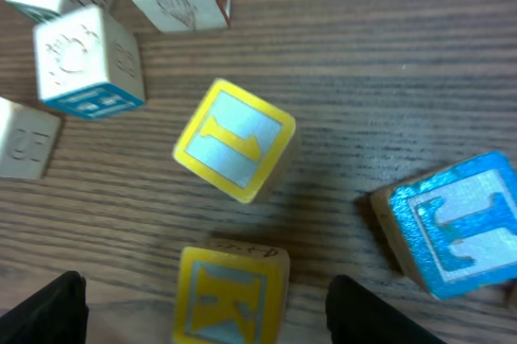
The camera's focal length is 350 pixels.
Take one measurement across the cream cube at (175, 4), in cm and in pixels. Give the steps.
Actual span ≈ 3.8 cm
Endpoints: (135, 4), (230, 4)
Span in pixels = 230 - 135 = 95 px
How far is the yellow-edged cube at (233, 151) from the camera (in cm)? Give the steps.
Actual span ≈ 3.0 cm
Endpoints: (213, 185), (264, 102)
Span in pixels = sqrt((264 - 213)^2 + (185 - 102)^2) = 97 px
Depth = focal length * actual span / span in pixels = 350 * 3.0 / 97 = 10.8 cm
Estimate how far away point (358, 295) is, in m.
0.078
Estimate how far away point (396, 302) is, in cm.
11.5
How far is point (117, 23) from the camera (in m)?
0.137
